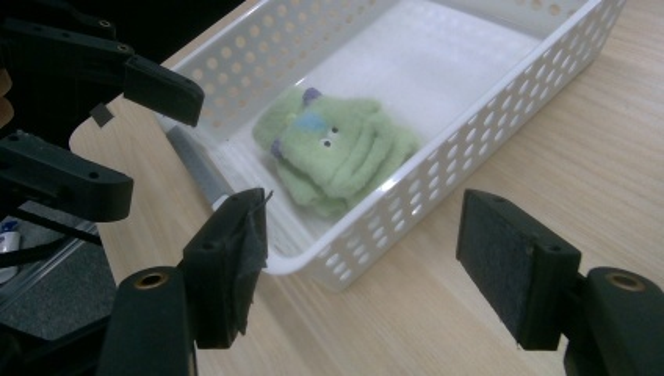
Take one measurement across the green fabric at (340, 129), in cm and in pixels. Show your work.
Real size ≈ 8.5 cm
Edge pixels: (283, 184), (372, 100)
Size in the image = sqrt((372 - 283)^2 + (184 - 100)^2) = 122 px
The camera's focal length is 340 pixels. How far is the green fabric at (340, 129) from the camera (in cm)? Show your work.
Distance = focal length * real size / size in the image = 340 * 8.5 / 122 = 23.7 cm
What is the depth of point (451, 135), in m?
0.163
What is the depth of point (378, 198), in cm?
15.6
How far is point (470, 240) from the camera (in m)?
0.095
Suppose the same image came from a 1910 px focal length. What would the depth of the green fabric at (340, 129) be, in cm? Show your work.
Distance = focal length * real size / size in the image = 1910 * 8.5 / 122 = 133.1 cm
